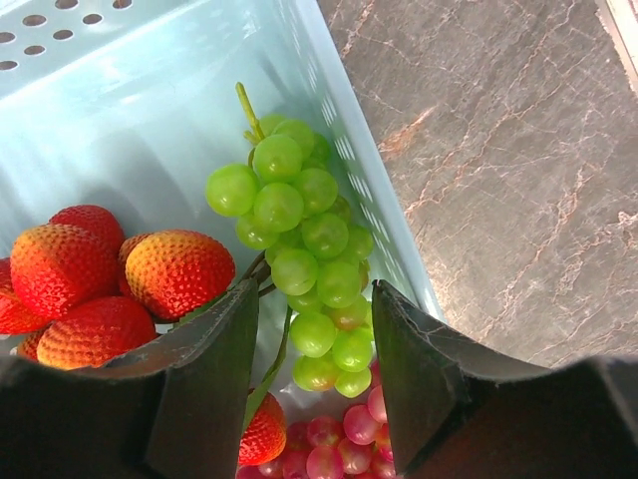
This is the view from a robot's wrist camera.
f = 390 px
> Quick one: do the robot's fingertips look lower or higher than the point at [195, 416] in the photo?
higher
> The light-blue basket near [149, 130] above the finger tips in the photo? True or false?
true
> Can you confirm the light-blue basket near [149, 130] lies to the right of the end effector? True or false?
false
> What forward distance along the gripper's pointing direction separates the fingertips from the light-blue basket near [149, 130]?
8.4 centimetres
